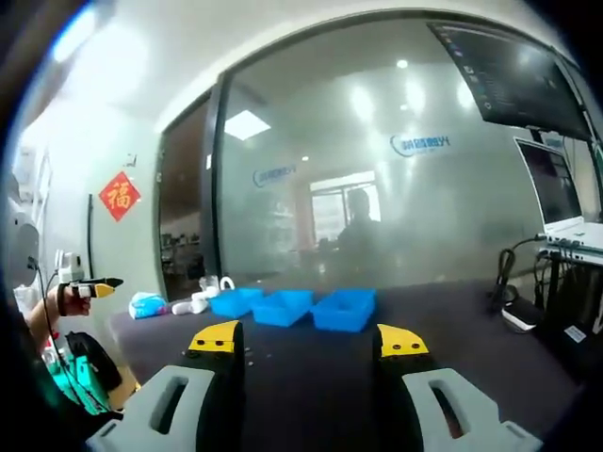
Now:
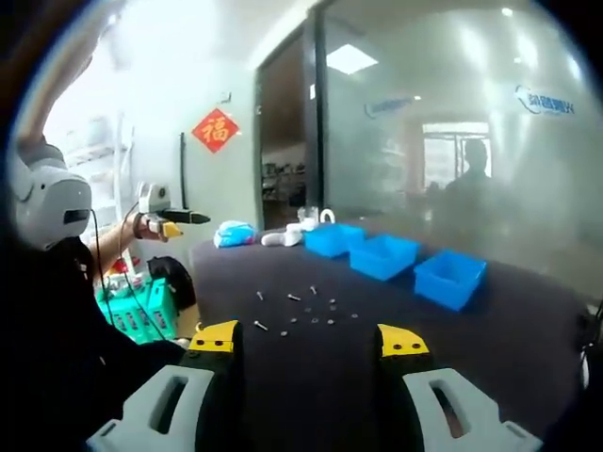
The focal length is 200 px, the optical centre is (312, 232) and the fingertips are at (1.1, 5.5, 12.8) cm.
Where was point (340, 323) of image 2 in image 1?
[259, 363]
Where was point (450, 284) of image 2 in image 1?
[346, 314]
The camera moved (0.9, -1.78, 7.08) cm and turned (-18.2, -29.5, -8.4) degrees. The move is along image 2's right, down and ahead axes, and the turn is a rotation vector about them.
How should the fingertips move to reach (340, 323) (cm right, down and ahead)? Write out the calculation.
Same point in image 1: (259, 363)
Lens distortion: too large to triangulate
Depth by eye ≈ 28.3 cm
Right of the camera ≈ 4.3 cm
Down from the camera ≈ 13.9 cm
From the fingertips = (right, down, depth) - fingertips = (4.3, 13.9, 28.3) - (1.1, 5.5, 12.8) = (3.2, 8.4, 15.5) cm
Between the fingers? no
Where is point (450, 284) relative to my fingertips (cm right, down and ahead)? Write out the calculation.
Same point in image 1: (346, 314)
Lens distortion: too large to triangulate
Depth by eye ≈ 27.4 cm
Right of the camera ≈ 23.6 cm
Down from the camera ≈ 8.9 cm
From the fingertips = (right, down, depth) - fingertips = (23.6, 8.9, 27.4) - (1.1, 5.5, 12.8) = (22.5, 3.4, 14.6) cm
Between the fingers? no
